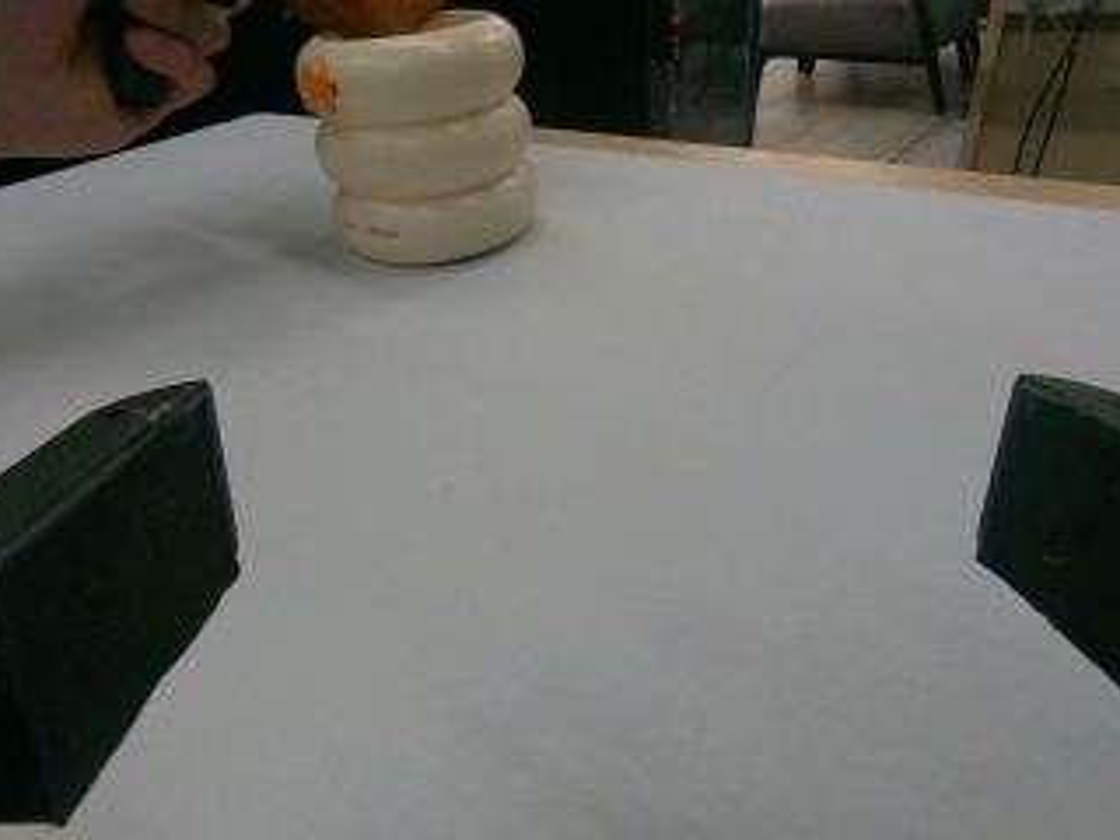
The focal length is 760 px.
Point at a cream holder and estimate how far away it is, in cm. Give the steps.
Position in the image: (425, 124)
Edges: (320, 160), (530, 119)
Apparent span = √((530 − 320)² + (160 − 119)²) = 214 px
Real span ≈ 9.8 cm
Depth = focal length × real span ÷ apparent span = 760 × 9.8 ÷ 214 = 34.8 cm
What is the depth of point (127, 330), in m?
0.338
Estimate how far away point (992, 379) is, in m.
0.247
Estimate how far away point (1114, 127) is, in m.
1.234
